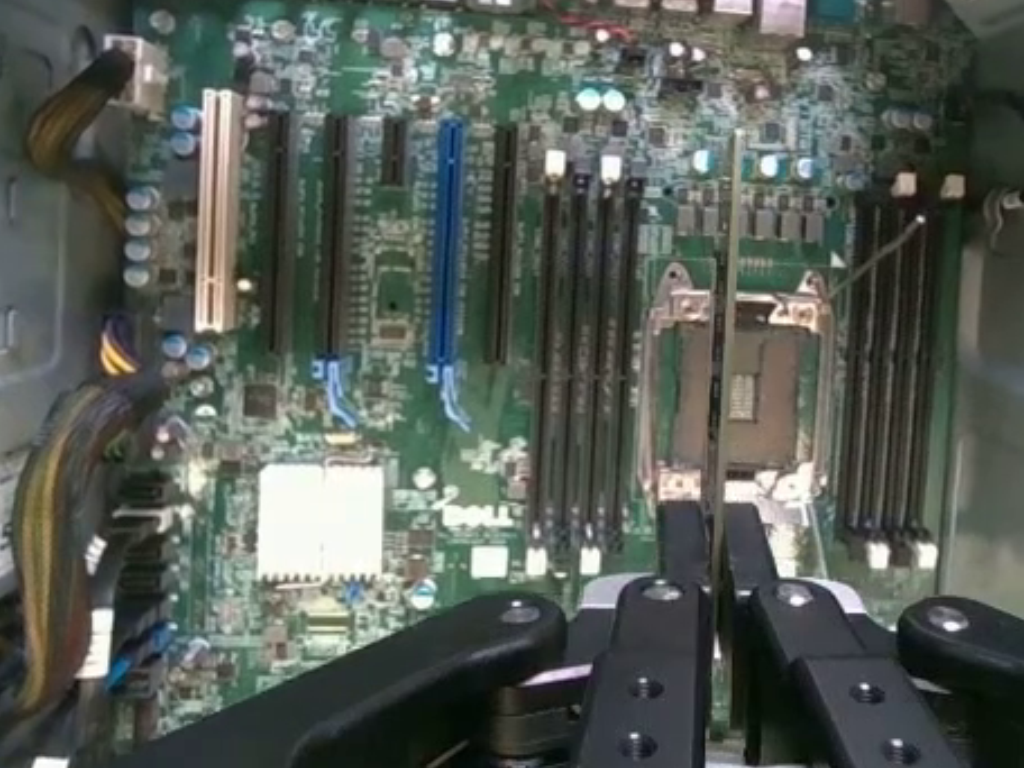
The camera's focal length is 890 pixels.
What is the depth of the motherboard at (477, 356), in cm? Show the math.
True size ≈ 30.6 cm
Edges: (159, 360), (951, 352)
Size in the image = sqrt((951 - 159)^2 + (360 - 352)^2) = 792 px
Depth = focal length * true size / size in the image = 890 * 30.6 / 792 = 34.4 cm
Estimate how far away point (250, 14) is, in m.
0.32
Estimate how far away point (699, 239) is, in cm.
34.8
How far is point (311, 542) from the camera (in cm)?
32.7
